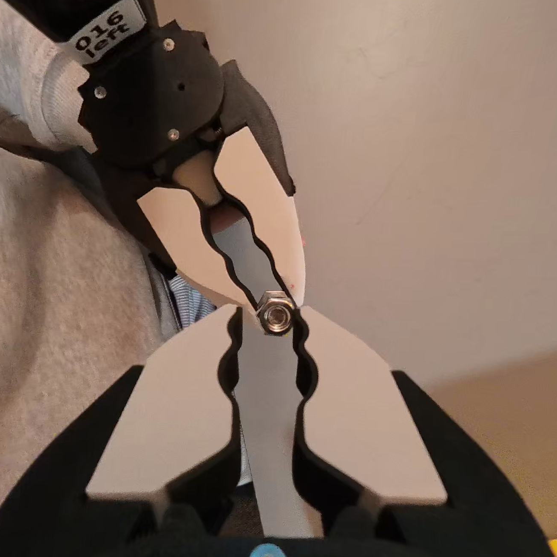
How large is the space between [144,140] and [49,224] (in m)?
0.150

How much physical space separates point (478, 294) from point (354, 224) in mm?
115

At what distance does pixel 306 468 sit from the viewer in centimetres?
6.7

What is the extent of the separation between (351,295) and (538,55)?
9.08 inches

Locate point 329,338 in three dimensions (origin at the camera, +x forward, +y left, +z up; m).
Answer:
(0.108, -0.016, -0.020)

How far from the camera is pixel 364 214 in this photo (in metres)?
0.299

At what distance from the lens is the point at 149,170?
0.189m

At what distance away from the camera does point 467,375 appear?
276 millimetres

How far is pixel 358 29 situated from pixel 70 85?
226mm

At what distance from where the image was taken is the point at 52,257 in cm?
26.6

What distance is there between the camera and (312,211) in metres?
0.303

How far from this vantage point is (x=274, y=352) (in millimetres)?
292

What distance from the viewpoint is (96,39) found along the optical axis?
164mm

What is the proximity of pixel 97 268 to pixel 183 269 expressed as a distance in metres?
0.143

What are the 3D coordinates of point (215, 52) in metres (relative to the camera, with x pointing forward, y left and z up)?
(0.326, 0.054, 0.188)

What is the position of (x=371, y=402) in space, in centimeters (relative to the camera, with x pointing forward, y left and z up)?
(8.2, -2.3, -3.1)

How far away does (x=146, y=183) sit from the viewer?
0.183m

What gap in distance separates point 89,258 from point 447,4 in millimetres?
350
